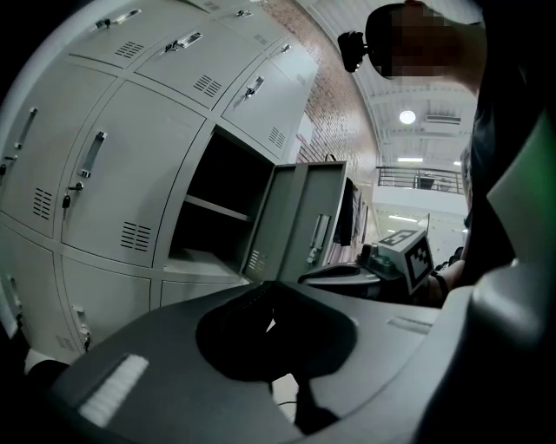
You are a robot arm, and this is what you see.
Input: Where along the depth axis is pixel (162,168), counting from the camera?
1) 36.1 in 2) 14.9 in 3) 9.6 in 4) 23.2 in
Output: 3)
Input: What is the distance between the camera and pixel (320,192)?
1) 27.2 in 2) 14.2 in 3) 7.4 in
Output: 2)
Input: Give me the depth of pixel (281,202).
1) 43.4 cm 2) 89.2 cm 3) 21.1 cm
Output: 1)
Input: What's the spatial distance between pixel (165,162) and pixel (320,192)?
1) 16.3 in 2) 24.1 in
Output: 1)
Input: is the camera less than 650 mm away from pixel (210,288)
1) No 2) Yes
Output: 2)
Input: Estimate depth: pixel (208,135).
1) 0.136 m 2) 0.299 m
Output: 2)
